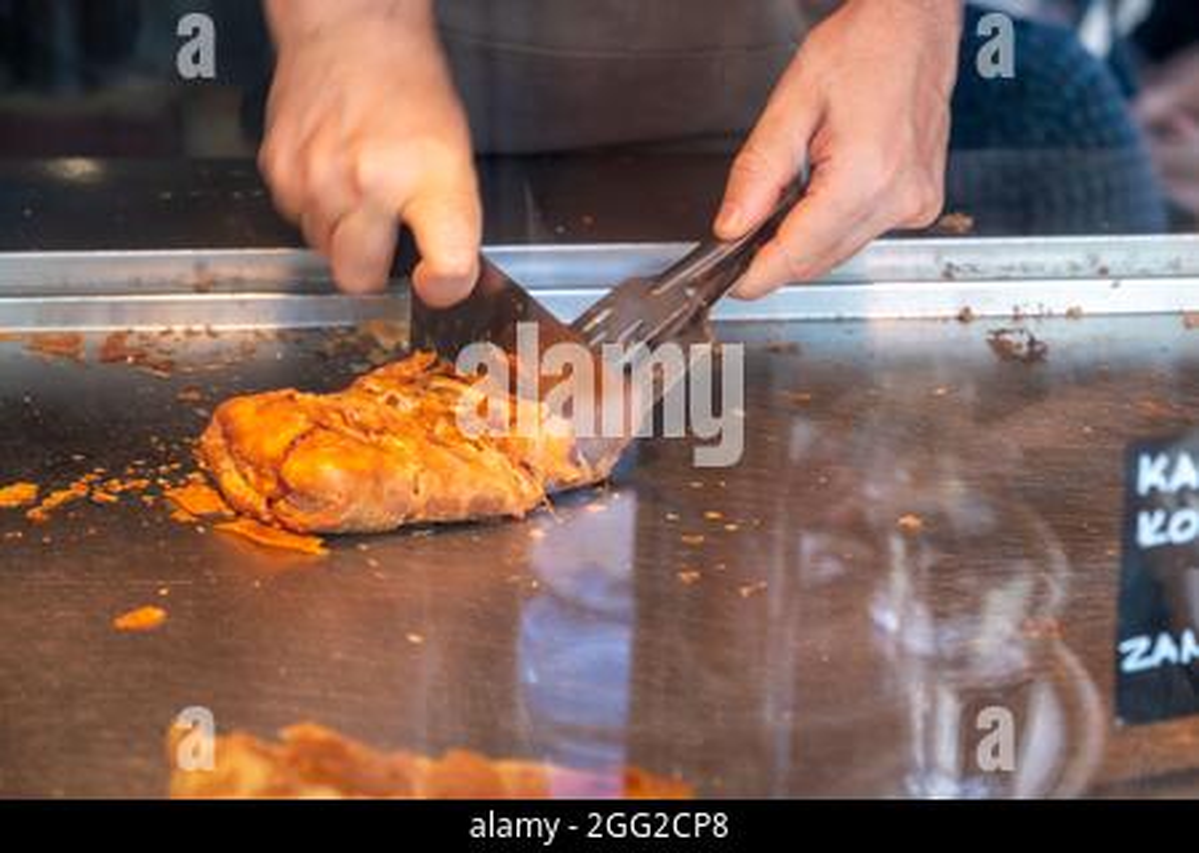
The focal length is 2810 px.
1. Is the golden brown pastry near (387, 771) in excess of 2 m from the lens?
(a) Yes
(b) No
(b)
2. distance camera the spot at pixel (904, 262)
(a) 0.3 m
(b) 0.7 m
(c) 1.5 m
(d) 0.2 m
(c)
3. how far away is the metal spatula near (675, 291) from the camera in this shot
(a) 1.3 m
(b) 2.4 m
(a)
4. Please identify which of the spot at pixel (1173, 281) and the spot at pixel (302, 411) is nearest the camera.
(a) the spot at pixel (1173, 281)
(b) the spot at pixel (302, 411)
(b)
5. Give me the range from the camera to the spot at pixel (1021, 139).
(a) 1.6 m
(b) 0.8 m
(a)
